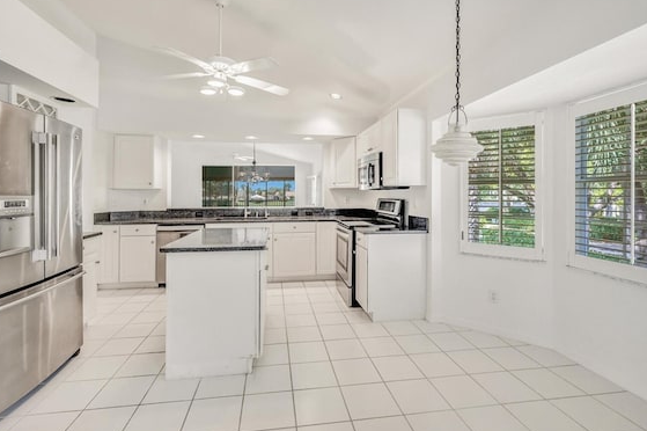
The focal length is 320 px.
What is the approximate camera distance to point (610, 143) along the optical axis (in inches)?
90.3

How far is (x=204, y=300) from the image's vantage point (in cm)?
223

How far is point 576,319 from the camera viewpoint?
2540mm

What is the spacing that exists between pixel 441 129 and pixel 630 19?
174cm

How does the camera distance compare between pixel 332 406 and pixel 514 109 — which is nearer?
pixel 332 406

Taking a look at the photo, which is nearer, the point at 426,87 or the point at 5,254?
the point at 5,254

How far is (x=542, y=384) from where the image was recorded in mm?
2212

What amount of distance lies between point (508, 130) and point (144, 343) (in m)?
3.64

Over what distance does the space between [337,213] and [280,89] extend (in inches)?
116

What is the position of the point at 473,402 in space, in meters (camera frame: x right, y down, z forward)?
(0.91, 1.13, 2.00)

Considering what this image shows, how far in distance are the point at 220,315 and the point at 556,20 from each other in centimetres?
277

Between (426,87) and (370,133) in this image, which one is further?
(370,133)

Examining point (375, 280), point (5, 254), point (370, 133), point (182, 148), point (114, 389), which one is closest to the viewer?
point (5, 254)

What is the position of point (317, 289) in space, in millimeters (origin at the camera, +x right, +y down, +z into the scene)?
(-87, 1005, 4460)

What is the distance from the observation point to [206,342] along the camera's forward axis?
2242 millimetres

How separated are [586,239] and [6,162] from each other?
3794 millimetres

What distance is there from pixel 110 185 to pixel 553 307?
528 centimetres

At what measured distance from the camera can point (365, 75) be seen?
11.0ft

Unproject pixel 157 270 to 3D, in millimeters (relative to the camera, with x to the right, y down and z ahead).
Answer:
(-2242, 740, 4336)

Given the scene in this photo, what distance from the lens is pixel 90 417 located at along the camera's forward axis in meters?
1.80

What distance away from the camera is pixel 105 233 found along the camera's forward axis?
4.18 metres

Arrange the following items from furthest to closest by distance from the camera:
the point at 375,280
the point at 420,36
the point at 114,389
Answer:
1. the point at 375,280
2. the point at 420,36
3. the point at 114,389

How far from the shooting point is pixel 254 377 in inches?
88.5
